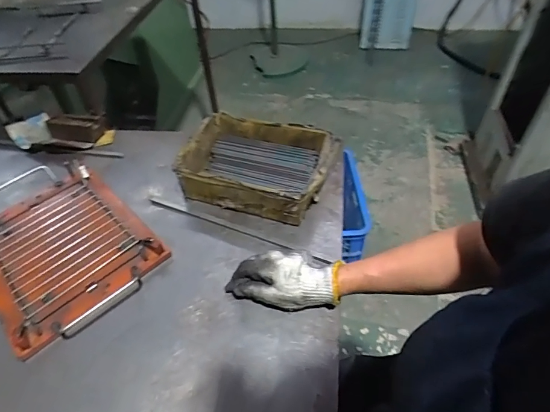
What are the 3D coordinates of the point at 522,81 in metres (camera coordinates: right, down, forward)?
(0.904, -0.458, 1.474)

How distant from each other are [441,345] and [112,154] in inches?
27.81

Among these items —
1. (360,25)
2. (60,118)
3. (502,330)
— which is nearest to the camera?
(502,330)

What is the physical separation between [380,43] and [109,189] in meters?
2.159

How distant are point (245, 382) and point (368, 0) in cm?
239.2

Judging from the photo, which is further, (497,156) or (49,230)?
(497,156)

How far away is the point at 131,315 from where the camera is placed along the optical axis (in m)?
0.526

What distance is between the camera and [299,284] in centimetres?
50.1

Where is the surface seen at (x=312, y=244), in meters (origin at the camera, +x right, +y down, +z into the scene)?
(0.057, 0.062, 0.606)

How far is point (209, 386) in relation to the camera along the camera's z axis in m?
0.466

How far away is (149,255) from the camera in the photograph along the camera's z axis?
579mm

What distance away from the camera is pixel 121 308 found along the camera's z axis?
53.4 centimetres

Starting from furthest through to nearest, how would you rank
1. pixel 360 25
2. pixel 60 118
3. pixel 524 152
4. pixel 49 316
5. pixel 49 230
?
pixel 360 25 → pixel 524 152 → pixel 60 118 → pixel 49 230 → pixel 49 316

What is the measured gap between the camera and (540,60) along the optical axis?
142.2 centimetres

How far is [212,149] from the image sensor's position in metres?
0.736

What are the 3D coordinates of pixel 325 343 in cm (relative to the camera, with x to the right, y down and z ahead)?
(6.6, 18.1, 50.5)

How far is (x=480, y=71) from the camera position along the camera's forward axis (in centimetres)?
236.2

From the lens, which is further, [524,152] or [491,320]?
[524,152]

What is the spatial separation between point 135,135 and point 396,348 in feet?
3.218

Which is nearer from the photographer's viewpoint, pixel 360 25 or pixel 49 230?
pixel 49 230

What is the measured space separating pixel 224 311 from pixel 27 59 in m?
0.757

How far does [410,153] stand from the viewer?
1793 mm

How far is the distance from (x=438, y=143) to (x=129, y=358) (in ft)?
5.541
